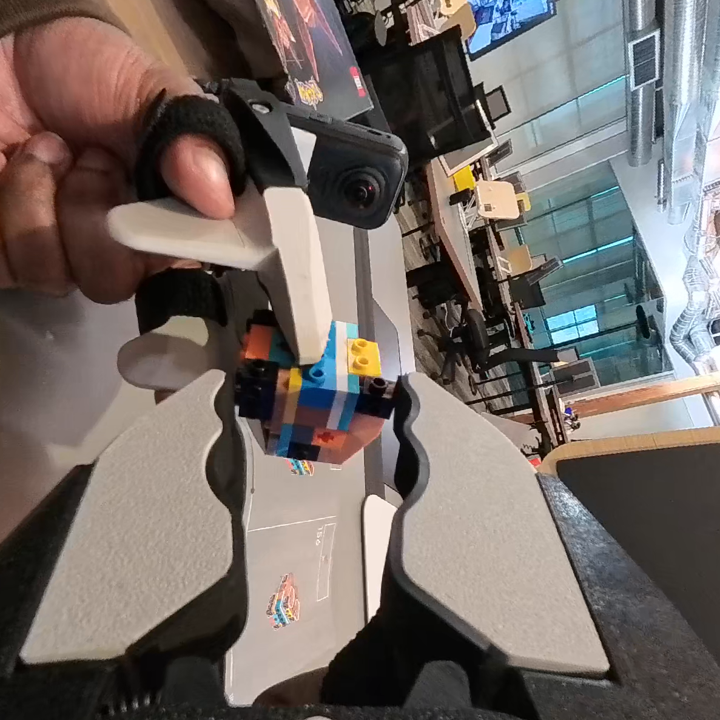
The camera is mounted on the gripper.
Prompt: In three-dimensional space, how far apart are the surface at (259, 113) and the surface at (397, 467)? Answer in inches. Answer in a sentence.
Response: Between the surface at (259, 113) and the surface at (397, 467), the distance is 4.9 in.

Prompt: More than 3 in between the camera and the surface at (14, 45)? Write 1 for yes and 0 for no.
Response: 1

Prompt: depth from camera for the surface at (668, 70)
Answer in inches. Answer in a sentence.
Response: The depth of the surface at (668, 70) is 213.8 in.

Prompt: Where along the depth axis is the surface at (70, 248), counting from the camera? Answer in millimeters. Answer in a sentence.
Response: From the viewpoint of this photo, the surface at (70, 248) is 165 mm away.

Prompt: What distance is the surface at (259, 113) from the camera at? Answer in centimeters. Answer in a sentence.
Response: The surface at (259, 113) has a depth from the camera of 16.5 cm.

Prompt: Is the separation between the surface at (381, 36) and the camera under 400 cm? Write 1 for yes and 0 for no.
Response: 1

